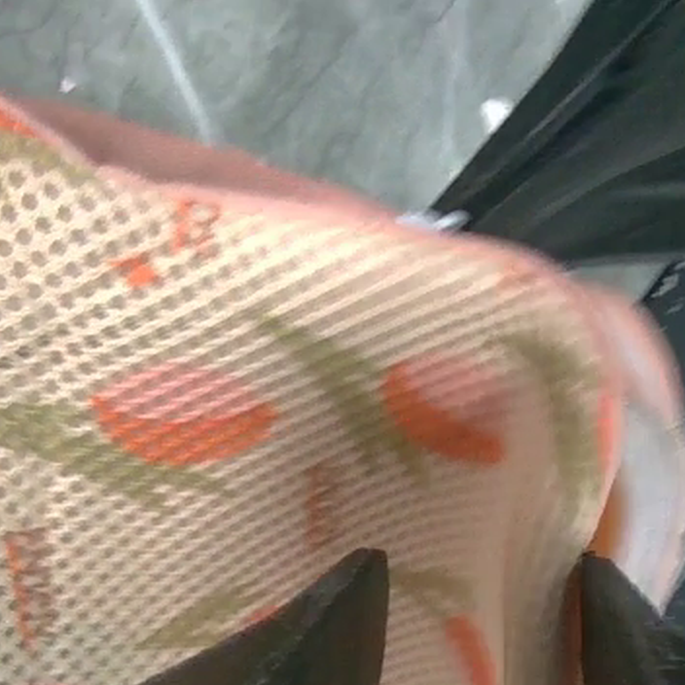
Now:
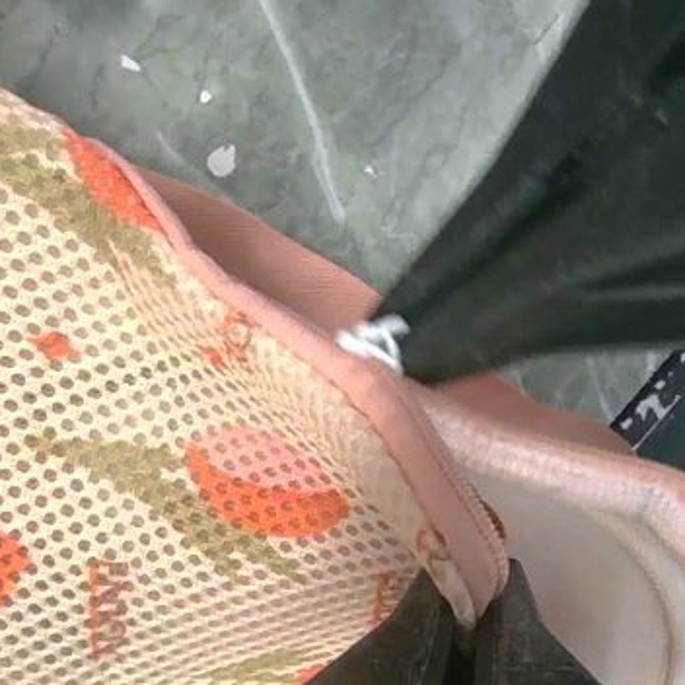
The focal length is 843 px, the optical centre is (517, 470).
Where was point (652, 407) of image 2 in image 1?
hidden
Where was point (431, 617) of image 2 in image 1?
on the gripper
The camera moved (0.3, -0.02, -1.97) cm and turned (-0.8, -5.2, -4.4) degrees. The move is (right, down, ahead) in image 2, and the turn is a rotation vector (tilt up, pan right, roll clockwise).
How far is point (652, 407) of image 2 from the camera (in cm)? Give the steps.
Same point in image 1: hidden, so can't triangulate
Estimated depth ≈ 27.9 cm
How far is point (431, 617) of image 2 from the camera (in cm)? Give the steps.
Same point in image 1: it moves with the camera, so can't triangulate
Estimated depth ≈ 10.8 cm
